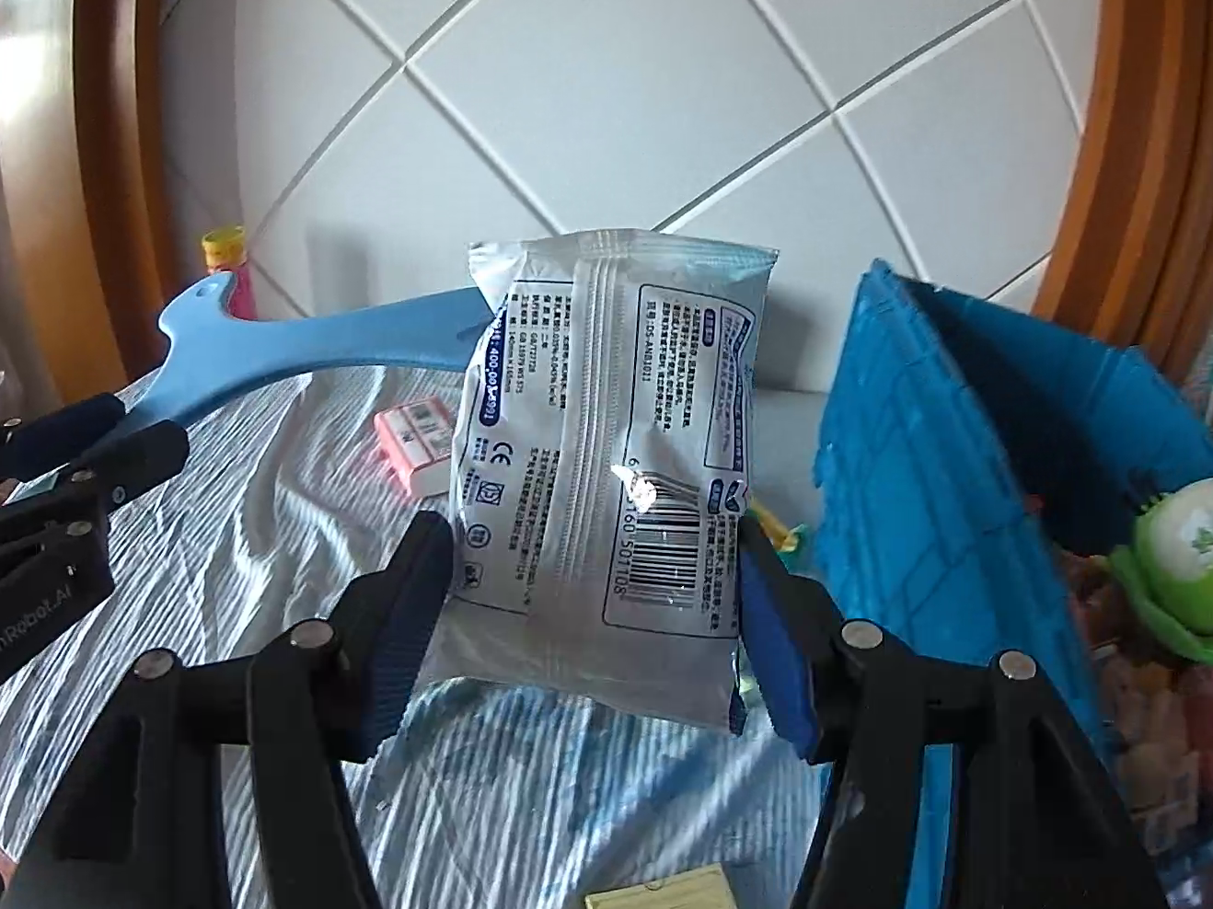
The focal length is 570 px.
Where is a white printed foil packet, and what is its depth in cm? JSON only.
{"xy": [608, 438], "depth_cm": 11.7}
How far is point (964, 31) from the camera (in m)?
0.551
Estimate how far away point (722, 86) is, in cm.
65.2
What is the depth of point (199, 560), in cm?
46.1
